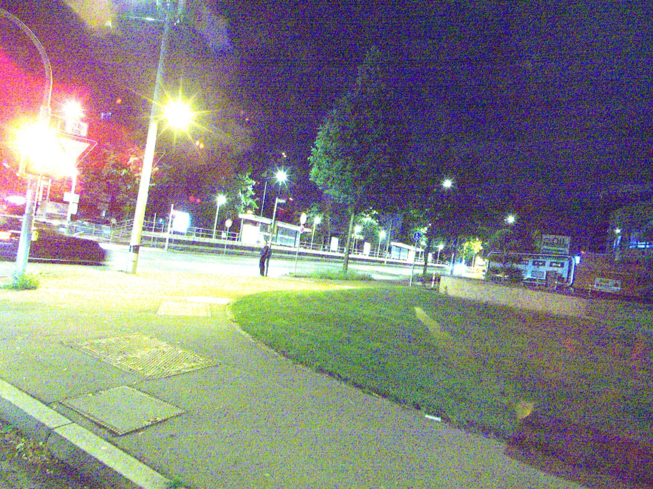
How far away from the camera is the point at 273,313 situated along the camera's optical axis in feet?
25.0

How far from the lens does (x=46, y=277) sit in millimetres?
10952

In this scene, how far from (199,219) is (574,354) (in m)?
65.6

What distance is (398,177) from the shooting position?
76.9 feet

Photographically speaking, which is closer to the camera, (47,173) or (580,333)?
(580,333)

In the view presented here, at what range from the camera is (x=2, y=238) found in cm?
1327

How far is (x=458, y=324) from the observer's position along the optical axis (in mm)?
6227

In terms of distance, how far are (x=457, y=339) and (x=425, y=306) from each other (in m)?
1.45

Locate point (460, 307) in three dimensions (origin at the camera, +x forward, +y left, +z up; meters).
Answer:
(6.97, -2.35, -1.06)

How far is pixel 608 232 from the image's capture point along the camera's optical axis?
180ft

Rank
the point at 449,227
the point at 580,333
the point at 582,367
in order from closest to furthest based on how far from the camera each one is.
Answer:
the point at 582,367, the point at 580,333, the point at 449,227

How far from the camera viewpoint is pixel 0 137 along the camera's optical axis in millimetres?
43964

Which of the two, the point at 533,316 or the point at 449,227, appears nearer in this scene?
the point at 533,316

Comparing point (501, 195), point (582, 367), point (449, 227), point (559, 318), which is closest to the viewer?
point (582, 367)

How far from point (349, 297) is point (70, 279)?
293 inches

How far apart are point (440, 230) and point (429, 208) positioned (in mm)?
3152

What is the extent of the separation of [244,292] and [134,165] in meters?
40.8

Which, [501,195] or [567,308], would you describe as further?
[501,195]

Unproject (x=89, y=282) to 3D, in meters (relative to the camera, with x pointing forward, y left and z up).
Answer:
(10.45, 6.03, -0.93)

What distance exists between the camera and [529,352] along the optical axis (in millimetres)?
5258

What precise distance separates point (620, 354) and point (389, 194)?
20.1 m

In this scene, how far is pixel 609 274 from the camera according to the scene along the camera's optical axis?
54.2m

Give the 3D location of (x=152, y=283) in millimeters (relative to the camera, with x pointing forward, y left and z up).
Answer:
(11514, 4901, -1058)
